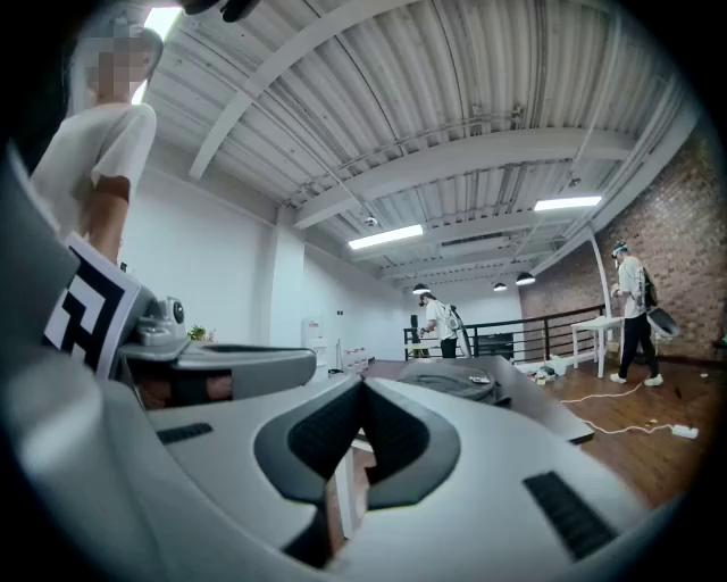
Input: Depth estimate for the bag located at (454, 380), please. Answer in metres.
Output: 0.64 meters
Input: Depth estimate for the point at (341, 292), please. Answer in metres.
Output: 4.07 meters
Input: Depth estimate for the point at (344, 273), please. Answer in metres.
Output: 4.24 meters
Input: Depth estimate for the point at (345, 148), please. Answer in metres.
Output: 1.72 meters
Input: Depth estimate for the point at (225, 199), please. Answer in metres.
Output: 1.83 meters
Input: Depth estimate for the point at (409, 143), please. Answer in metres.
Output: 1.64 meters
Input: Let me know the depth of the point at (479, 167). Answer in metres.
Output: 1.47 meters
